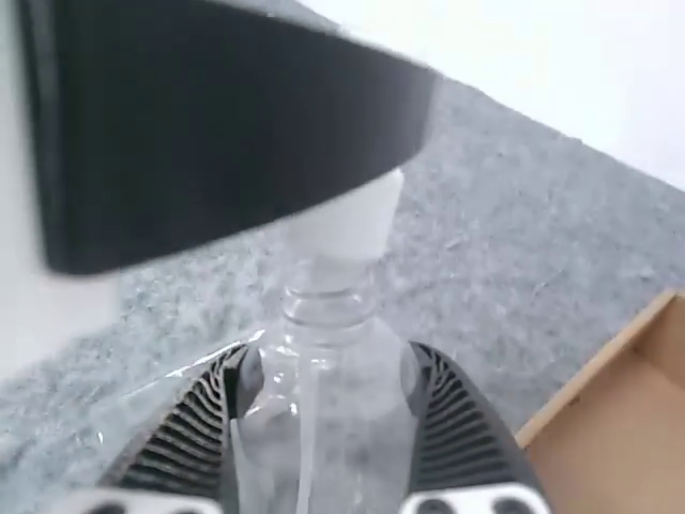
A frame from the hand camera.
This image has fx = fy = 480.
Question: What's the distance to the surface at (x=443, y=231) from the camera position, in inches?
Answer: 12.4 inches.

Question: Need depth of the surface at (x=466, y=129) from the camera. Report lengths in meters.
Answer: 0.384 meters.

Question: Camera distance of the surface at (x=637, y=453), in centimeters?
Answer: 23.9 centimeters.

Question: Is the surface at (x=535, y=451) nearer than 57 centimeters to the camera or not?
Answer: Yes.

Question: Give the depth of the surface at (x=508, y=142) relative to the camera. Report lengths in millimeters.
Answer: 375 millimeters.

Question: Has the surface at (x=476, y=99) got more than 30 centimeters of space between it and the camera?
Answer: Yes.

